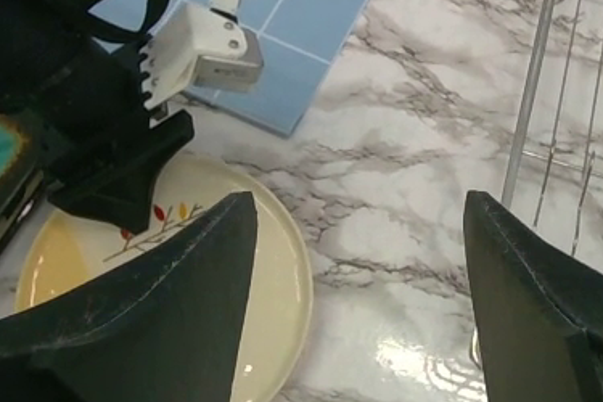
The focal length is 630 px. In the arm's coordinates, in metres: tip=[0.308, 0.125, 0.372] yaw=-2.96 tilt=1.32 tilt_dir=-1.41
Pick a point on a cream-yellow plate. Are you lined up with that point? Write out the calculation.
Cream-yellow plate: at (74, 250)
Where the gripper would land if it went straight down: (332, 357)
Error right in the image ≈ -0.193 m
Error up in the image ≈ 0.071 m
Image right, in the arm's axes = (cos(yaw), sin(yaw)) = (cos(-2.96), sin(-2.96)) = (-0.984, -0.181)
Image up, in the arm's axes = (-sin(yaw), cos(yaw)) = (0.181, -0.984)
Move = error right · image right + error up · image up = -0.193 · (-0.984, -0.181) + 0.071 · (0.181, -0.984) = (0.203, -0.035) m
Target = tip + move = (0.308, 0.125) + (0.203, -0.035) = (0.511, 0.090) m
Distance to move = √(0.203² + (-0.035)²) = 0.206 m
Lined up (within 0.02 m)? 0.206 ≥ 0.02, so no
